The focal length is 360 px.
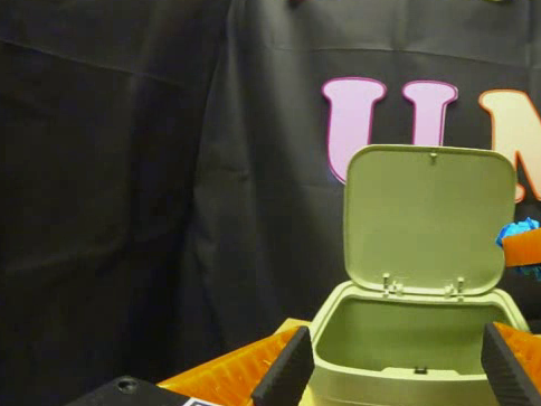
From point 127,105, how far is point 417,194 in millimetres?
573

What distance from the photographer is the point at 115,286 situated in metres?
0.685

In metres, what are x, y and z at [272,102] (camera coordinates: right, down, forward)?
(-0.005, -0.270, 0.826)

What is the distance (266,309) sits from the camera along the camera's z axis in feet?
3.164

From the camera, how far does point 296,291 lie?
902mm

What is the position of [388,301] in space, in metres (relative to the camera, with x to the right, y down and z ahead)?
(0.129, 0.134, 0.385)

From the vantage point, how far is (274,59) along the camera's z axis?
81.3cm

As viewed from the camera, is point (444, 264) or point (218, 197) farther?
point (218, 197)

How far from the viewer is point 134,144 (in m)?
0.689

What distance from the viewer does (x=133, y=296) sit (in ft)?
2.422

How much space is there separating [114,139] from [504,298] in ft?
2.263

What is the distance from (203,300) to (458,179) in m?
0.835

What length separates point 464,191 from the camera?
1.053ft

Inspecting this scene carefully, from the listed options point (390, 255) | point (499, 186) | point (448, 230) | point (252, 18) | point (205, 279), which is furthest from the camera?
point (205, 279)

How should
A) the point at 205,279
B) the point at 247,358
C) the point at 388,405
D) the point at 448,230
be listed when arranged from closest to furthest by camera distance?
the point at 247,358 → the point at 388,405 → the point at 448,230 → the point at 205,279

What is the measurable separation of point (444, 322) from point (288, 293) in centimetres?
57.7

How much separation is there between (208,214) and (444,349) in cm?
68.1

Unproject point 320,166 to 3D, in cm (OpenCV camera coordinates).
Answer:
(11.3, -9.5, 80.0)

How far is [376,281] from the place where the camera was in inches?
15.59

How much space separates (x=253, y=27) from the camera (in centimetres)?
82.5

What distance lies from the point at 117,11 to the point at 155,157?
35.4cm

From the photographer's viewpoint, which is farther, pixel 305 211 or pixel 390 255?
pixel 305 211

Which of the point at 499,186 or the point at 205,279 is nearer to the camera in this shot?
the point at 499,186
